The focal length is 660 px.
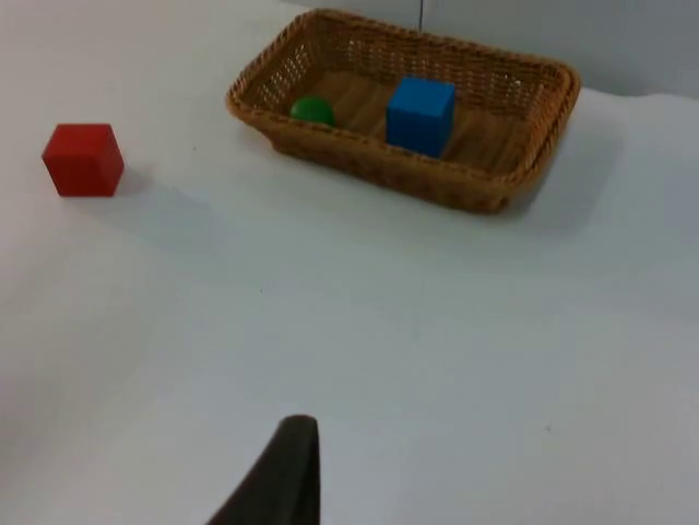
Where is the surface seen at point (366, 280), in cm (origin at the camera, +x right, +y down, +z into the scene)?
(1.5, -0.1, 53.2)

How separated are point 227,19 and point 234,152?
10.91 inches

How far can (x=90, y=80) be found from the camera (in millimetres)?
747

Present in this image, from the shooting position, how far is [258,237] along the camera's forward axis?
22.41 inches

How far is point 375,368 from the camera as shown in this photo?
0.475m

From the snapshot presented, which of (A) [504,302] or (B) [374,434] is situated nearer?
(B) [374,434]

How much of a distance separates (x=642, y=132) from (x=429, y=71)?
21.6 cm

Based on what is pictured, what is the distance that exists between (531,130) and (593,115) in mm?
87

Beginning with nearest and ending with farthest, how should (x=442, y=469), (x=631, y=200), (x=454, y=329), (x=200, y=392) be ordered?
(x=442, y=469), (x=200, y=392), (x=454, y=329), (x=631, y=200)

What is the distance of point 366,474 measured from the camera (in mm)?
421

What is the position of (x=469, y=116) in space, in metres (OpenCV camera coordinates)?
(0.119, -0.163, 0.659)

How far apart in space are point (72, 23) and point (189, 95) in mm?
241

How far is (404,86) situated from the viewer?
1.964ft

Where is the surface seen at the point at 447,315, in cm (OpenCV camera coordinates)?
(7.5, 2.6, 50.6)

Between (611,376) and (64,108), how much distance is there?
594 millimetres

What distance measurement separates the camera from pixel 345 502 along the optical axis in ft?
1.341

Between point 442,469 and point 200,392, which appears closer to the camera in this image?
point 442,469

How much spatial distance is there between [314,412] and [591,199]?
0.320 m

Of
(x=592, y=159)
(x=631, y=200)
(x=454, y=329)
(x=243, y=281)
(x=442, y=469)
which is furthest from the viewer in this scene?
(x=592, y=159)

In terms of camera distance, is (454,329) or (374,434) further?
(454,329)

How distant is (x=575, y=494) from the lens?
0.410 metres

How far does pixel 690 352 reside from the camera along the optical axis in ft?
1.572

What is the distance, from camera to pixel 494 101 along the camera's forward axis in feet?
2.155
